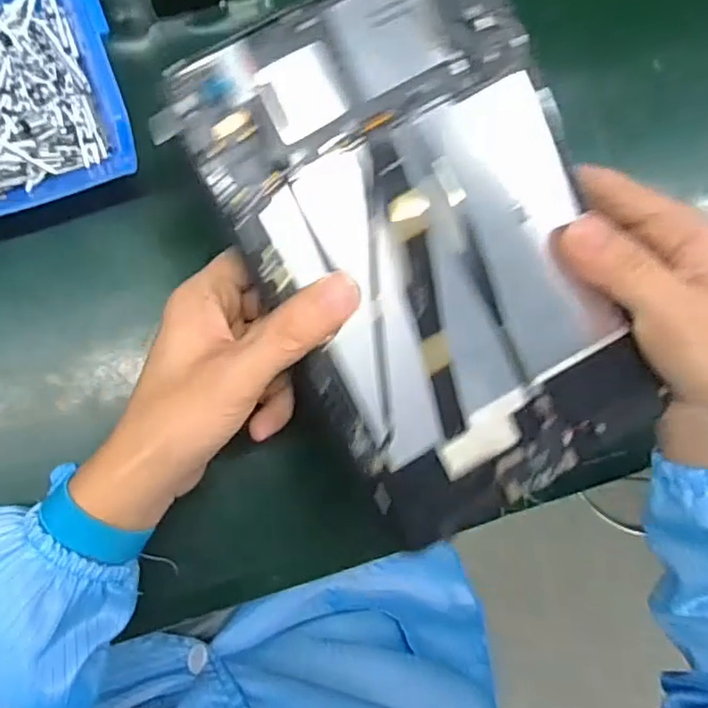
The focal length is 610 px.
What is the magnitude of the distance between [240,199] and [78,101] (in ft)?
0.513

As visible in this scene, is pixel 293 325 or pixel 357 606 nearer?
pixel 293 325

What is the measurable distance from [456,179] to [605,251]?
0.074 meters

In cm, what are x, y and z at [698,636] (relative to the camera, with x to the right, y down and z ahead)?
(18.9, 16.6, 39.7)

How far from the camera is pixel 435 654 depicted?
510mm

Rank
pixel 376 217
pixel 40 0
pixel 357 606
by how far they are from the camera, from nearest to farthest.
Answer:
1. pixel 376 217
2. pixel 40 0
3. pixel 357 606

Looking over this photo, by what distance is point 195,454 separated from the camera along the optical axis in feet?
0.828

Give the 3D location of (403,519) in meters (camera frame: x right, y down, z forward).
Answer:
(0.019, 0.080, 0.300)

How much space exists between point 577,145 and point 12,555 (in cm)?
43.9

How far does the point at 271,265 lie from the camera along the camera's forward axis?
26.4 cm

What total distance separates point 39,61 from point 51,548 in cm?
27.6

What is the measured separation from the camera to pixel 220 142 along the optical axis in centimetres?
25.7

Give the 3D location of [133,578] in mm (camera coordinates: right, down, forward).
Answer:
(-112, 113, 281)

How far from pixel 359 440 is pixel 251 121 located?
146mm

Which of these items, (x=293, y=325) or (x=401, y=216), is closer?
(x=293, y=325)

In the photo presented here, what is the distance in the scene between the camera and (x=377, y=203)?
0.278 meters

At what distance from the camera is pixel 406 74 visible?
0.283 meters

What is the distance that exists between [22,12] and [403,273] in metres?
0.274

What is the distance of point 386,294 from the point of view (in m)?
0.285

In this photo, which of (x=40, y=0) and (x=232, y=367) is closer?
(x=232, y=367)

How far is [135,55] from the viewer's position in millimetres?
365

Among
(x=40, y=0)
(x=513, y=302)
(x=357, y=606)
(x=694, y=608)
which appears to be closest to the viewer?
(x=513, y=302)

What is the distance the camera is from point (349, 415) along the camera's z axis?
0.280 m
